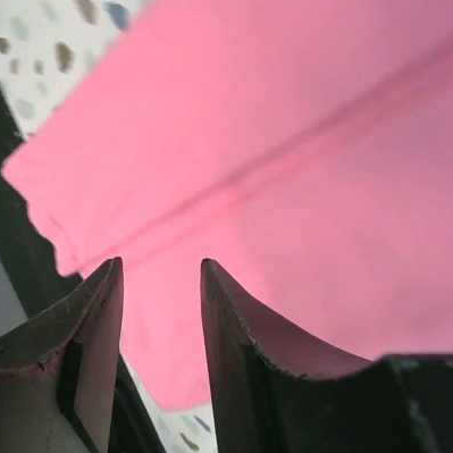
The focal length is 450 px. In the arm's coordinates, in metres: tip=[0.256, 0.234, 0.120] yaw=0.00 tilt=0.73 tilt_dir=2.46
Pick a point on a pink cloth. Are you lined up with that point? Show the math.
Pink cloth: pixel (371, 228)
Where the gripper would land if it went straight down: (286, 174)
Error right in the image ≈ 0.046 m
Error up in the image ≈ -0.018 m
Image right, in the arm's axes = (cos(yaw), sin(yaw)) = (cos(0.00), sin(0.00)) = (1.000, 0.000)
Image up, in the arm's axes = (-sin(yaw), cos(yaw)) = (0.000, 1.000)
Move = error right × image right + error up × image up = 0.046 × (1.000, 0.000) + (-0.018) × (0.000, 1.000) = (0.046, -0.018) m
Goal = tip + move = (0.256, 0.234) + (0.046, -0.018) = (0.302, 0.216) m
Distance to move = √(0.046² + (-0.018)²) = 0.049 m
Lined up (within 0.02 m)? 0.049 ≥ 0.02, so no
